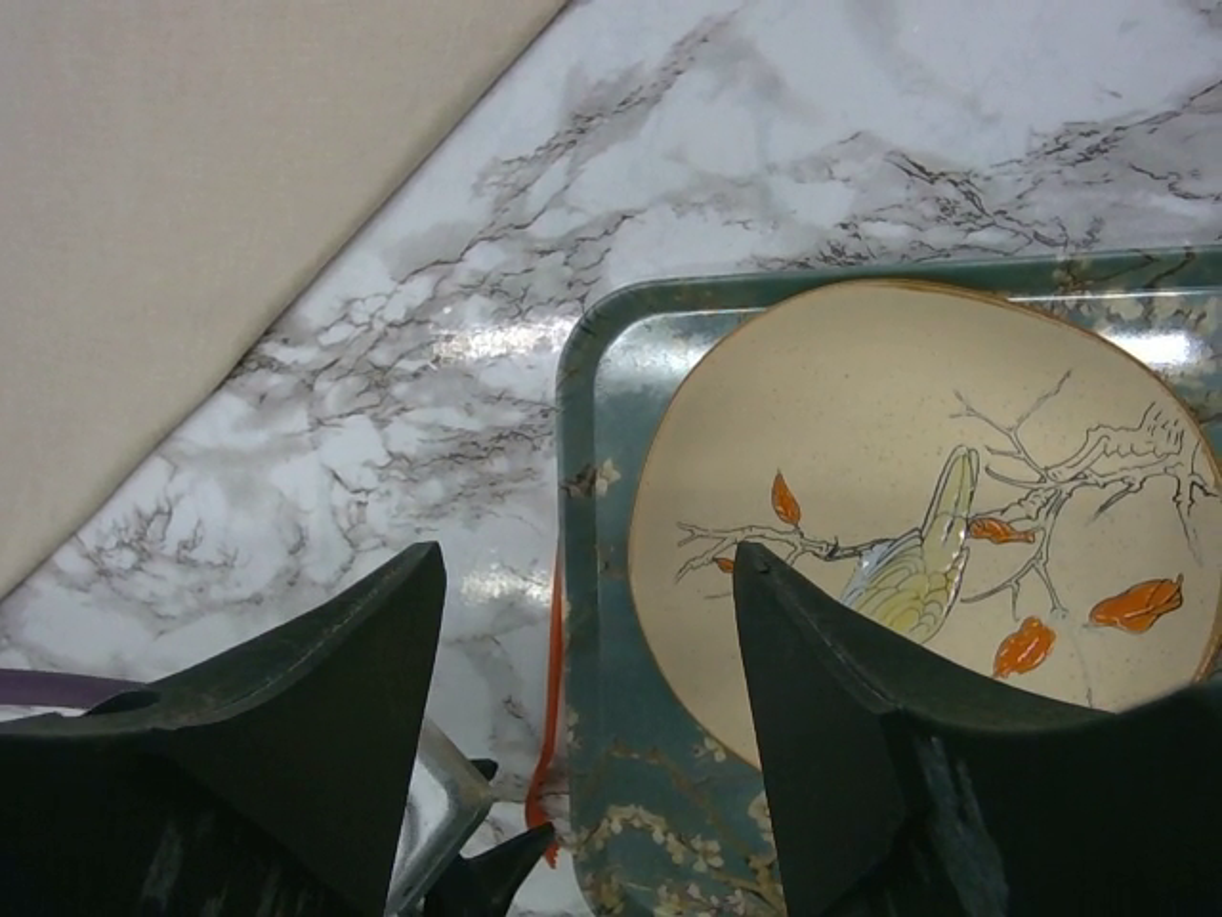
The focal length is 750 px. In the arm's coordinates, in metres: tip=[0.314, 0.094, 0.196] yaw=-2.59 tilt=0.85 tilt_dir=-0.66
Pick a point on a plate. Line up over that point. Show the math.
Plate: at (965, 463)
Spot straight below the gripper: (754, 476)
Offset right in the image ≈ 0.077 m
Offset up in the image ≈ 0.007 m
Image right, in the arm's axes = (cos(yaw), sin(yaw)) = (cos(-2.59), sin(-2.59)) = (-0.852, -0.524)
Image up, in the arm's axes = (-sin(yaw), cos(yaw)) = (0.524, -0.852)
Move = offset right × image right + offset up × image up = 0.077 × (-0.852, -0.524) + 0.007 × (0.524, -0.852) = (-0.062, -0.046) m
New position = tip + move = (0.314, 0.094) + (-0.062, -0.046) = (0.252, 0.048) m
Distance to move = √((-0.062)² + (-0.046)²) = 0.077 m
Lined up already (within 0.02 m)? 0.077 ≥ 0.02, so no
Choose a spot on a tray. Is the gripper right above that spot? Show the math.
Tray: at (673, 831)
Spot straight below the gripper: (754, 476)
Offset right in the image ≈ -0.042 m
Offset up in the image ≈ -0.170 m
Image right, in the arm's axes = (cos(yaw), sin(yaw)) = (cos(-2.59), sin(-2.59)) = (-0.852, -0.524)
Image up, in the arm's axes = (-sin(yaw), cos(yaw)) = (0.524, -0.852)
Move = offset right × image right + offset up × image up = -0.042 × (-0.852, -0.524) + (-0.170) × (0.524, -0.852) = (-0.053, 0.167) m
New position = tip + move = (0.314, 0.094) + (-0.053, 0.167) = (0.261, 0.261) m
Distance to move = √((-0.053)² + 0.167²) = 0.175 m
Lined up (within 0.02 m)? 0.175 ≥ 0.02, so no
